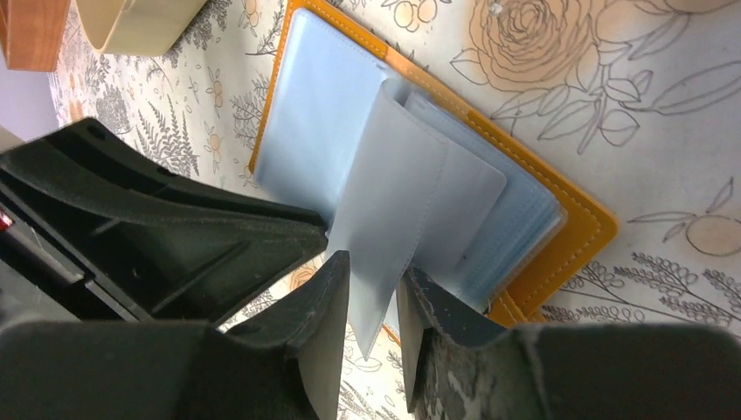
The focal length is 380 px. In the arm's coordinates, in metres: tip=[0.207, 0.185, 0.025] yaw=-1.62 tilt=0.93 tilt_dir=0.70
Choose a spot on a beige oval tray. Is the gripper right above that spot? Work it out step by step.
Beige oval tray: pixel (129, 26)
Going straight down, the gripper lands at: (373, 260)
Offset right in the picture ≈ -0.173 m
Offset up in the picture ≈ 0.109 m
Picture right, in the arm's axes = (cos(yaw), sin(yaw)) = (cos(-1.62), sin(-1.62)) = (-0.049, -0.999)
Picture up, in the arm's axes = (-sin(yaw), cos(yaw)) = (0.999, -0.049)
Move = offset right × picture right + offset up × picture up = -0.173 × (-0.049, -0.999) + 0.109 × (0.999, -0.049) = (0.117, 0.167) m
Goal = tip + move = (0.207, 0.185) + (0.117, 0.167) = (0.324, 0.352) m
Length of the move = √(0.117² + 0.167²) = 0.204 m
Lined up (within 0.02 m)? 0.204 ≥ 0.02, so no
